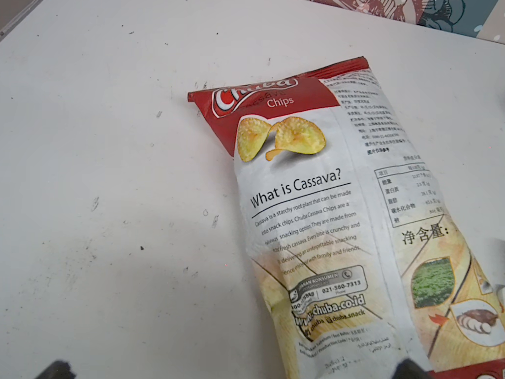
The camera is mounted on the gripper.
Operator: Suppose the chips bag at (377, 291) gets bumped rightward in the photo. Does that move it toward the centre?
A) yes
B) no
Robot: B)
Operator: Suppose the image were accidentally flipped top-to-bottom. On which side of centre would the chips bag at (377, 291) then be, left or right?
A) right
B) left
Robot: A)
